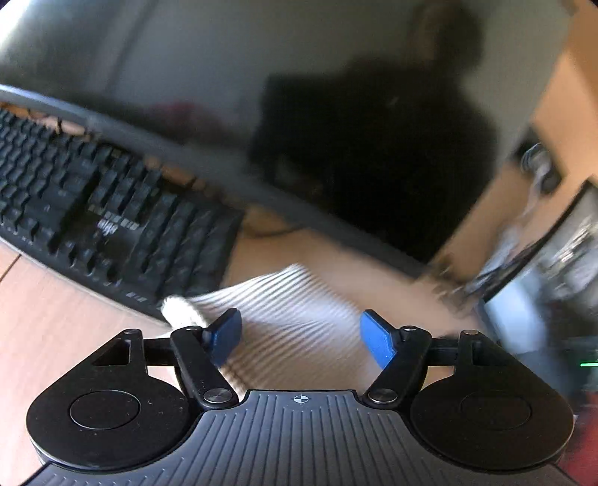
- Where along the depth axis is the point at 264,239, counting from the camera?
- 33.7 cm.
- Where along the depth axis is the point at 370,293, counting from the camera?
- 37.3 cm.
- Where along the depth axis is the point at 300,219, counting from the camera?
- 26.3 cm.
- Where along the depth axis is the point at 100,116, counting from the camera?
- 20.7 cm.
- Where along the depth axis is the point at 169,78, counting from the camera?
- 19.6 cm.
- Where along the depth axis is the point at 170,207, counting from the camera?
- 22.5 cm.
